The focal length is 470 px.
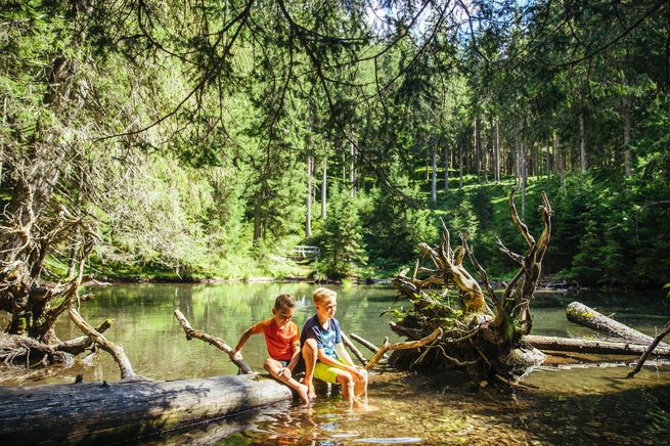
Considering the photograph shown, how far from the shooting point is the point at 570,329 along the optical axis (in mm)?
11978

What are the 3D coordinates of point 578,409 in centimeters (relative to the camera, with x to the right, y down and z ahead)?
(277, 212, 541)

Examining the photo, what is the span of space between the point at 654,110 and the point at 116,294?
69.3ft

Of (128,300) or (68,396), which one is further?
(128,300)

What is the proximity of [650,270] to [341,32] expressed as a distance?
21.4 m

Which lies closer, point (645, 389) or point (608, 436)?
point (608, 436)

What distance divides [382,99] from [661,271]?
21.4m

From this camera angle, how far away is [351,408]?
5372 millimetres

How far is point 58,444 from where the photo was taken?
12.5 ft

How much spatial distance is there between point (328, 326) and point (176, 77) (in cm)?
897

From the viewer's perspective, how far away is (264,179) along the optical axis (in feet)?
17.7

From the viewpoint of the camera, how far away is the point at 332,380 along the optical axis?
5.90m

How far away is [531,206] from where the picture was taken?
34.6 meters

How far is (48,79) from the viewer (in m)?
11.0

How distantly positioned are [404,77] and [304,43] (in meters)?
1.04

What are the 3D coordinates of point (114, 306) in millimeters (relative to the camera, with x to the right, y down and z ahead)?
(-7788, 2937, 16661)

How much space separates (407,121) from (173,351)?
7068 mm

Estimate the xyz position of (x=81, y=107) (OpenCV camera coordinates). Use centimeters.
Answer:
(-600, -272, 1117)

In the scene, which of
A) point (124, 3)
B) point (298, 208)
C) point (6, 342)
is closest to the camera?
point (124, 3)

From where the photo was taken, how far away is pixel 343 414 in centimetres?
516

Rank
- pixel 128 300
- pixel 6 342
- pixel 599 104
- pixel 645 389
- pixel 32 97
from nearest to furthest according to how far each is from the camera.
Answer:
pixel 599 104, pixel 645 389, pixel 6 342, pixel 32 97, pixel 128 300

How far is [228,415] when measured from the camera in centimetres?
511

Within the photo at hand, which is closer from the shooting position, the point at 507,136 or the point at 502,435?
the point at 502,435
